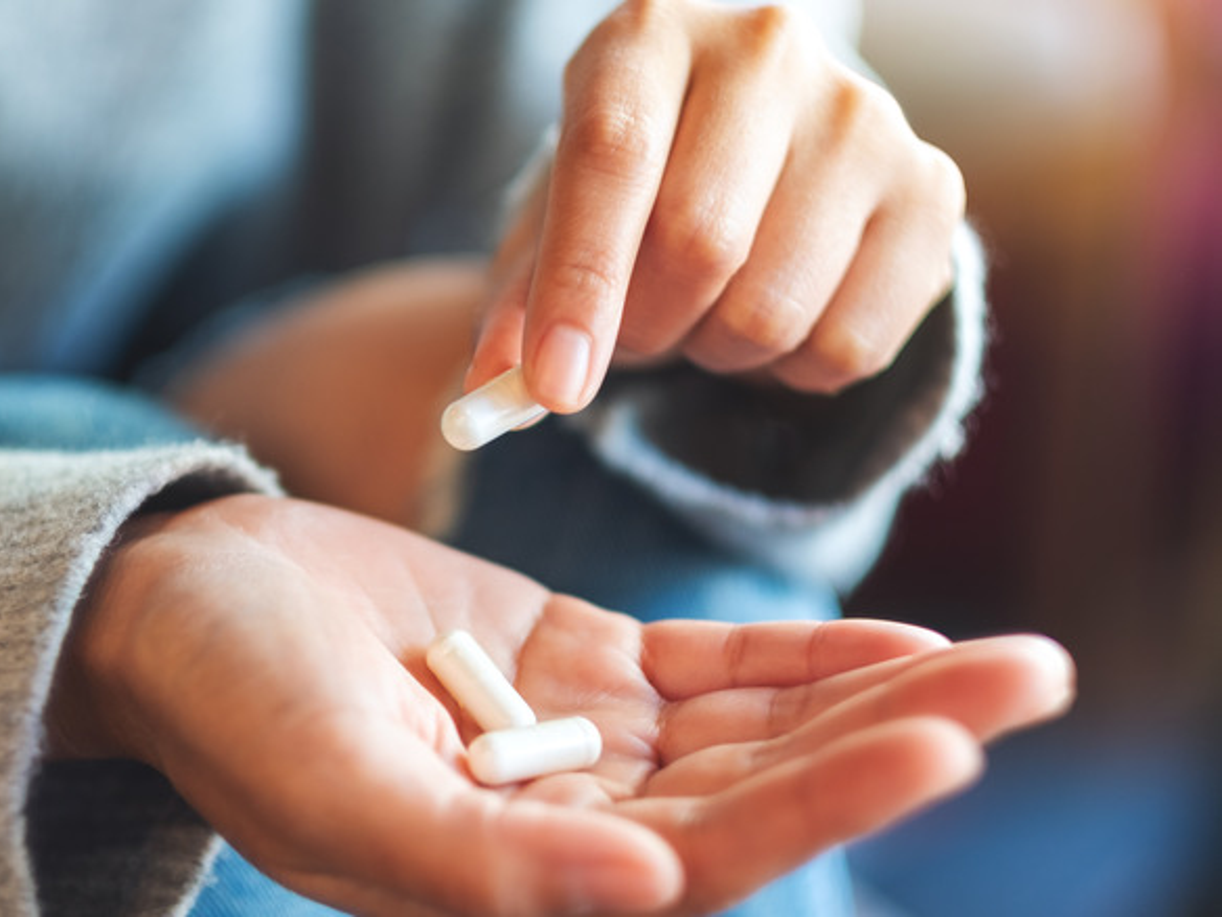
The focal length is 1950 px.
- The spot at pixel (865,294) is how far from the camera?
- That's 35.7 cm.
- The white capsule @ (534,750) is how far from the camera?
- That's 29.1 cm.
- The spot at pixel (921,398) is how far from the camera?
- That's 38.5 cm.
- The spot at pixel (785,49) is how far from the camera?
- That's 35.0 cm.
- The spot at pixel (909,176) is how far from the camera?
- That's 35.7 cm.
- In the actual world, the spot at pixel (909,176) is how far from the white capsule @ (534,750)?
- About 13.7 cm apart.
